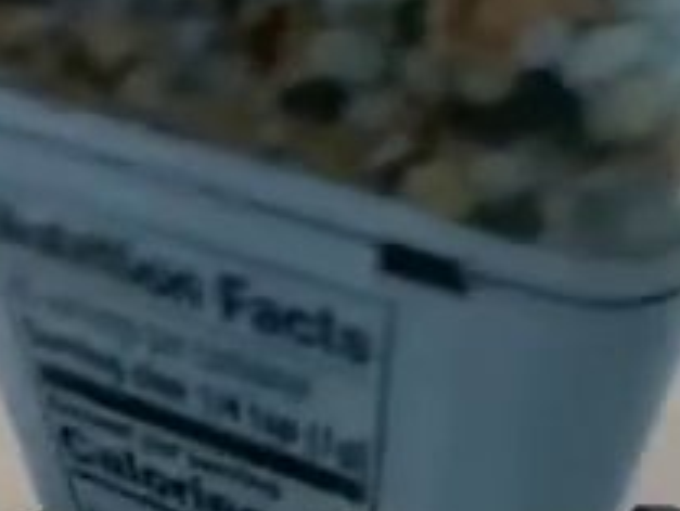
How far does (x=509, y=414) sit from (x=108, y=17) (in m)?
0.028

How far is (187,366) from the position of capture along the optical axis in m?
0.060

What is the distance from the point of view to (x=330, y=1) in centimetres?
4.7

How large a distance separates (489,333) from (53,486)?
0.137 feet

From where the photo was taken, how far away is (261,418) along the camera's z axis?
0.202 feet

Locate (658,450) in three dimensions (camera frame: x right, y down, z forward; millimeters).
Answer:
(42, 26, 140)

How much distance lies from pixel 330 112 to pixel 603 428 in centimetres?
2.3

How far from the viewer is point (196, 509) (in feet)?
0.236

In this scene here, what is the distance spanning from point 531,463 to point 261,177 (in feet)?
0.072

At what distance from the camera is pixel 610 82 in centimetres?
4.4

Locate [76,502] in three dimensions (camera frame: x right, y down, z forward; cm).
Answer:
(-2.0, 1.9, 7.9)

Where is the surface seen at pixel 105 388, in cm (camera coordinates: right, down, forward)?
(-1.5, 0.8, 6.5)

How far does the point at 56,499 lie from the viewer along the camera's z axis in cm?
7.9

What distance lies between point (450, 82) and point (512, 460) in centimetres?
2.2

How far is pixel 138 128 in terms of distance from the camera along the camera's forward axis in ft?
0.165

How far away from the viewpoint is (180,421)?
65 millimetres

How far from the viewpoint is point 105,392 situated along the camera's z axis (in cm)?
6.5
